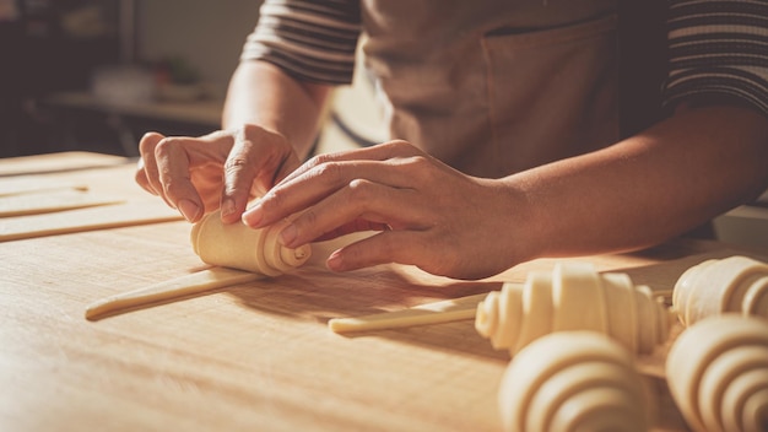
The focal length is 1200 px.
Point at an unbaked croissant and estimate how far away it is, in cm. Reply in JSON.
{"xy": [573, 309], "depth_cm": 66.2}
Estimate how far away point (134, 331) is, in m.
0.756
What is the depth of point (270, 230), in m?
0.875
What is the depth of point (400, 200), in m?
0.863
